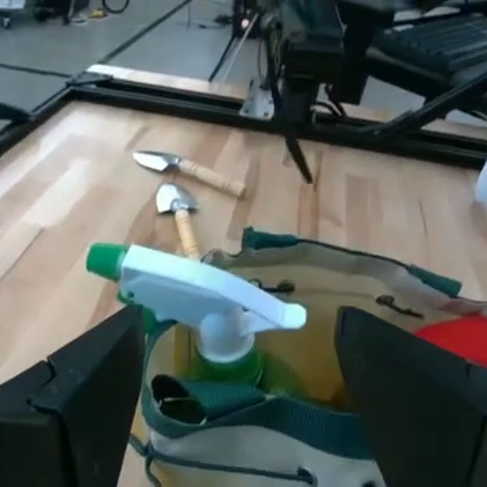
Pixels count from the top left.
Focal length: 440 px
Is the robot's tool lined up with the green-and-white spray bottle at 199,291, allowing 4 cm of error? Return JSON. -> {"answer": true}
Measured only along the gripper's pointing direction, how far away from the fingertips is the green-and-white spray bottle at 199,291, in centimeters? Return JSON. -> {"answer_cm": 6.7}
